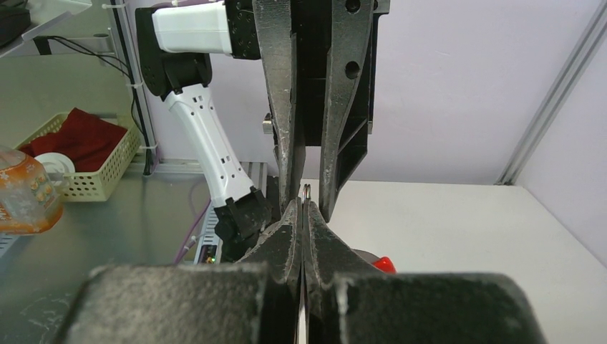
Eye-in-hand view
Looking through the camera, the point at x=91, y=193 is about 0.65 m away.
Comparing the point at x=231, y=291 and the point at x=564, y=135, the more distant object is the point at x=564, y=135.
Weighing the point at x=104, y=148 against the point at x=328, y=115 for camera distance, the nearer is the point at x=328, y=115.
Looking through the camera, the point at x=426, y=244 is about 0.67 m away.
The photo places the point at x=335, y=262 at a depth of 0.08 m.
